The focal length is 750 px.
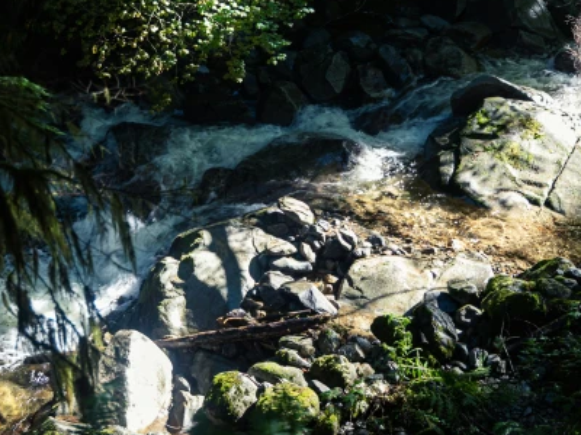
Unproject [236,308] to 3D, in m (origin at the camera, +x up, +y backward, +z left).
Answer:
(-0.85, -7.09, 0.52)

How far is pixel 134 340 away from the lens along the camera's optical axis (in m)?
6.30

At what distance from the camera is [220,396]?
18.1 feet

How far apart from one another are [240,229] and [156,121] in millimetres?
3952

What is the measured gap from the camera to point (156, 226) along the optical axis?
9268mm

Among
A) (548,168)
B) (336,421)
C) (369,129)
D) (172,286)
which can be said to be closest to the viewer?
(336,421)

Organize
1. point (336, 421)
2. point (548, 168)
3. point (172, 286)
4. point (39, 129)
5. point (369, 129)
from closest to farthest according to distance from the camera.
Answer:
1. point (39, 129)
2. point (336, 421)
3. point (172, 286)
4. point (548, 168)
5. point (369, 129)

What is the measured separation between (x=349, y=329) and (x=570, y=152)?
13.7 ft

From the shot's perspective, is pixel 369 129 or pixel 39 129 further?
pixel 369 129

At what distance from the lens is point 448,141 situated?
9734 mm

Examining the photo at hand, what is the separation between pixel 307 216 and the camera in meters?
8.27

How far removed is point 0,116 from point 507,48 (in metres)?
11.5

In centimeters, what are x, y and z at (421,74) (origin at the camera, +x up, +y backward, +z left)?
(224, -1191, -202)

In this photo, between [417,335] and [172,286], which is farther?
[172,286]

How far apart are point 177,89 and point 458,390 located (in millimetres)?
7405

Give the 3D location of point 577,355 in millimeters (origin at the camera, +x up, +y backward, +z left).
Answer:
(-905, -5250, -1865)

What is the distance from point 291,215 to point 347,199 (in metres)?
1.10

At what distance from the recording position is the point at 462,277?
7.15m

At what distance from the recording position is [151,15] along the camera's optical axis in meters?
8.73

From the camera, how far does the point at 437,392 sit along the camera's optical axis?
519 cm

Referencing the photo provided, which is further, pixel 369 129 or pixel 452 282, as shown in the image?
pixel 369 129

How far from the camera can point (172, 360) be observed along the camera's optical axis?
670 centimetres

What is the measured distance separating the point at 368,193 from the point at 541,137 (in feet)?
7.23
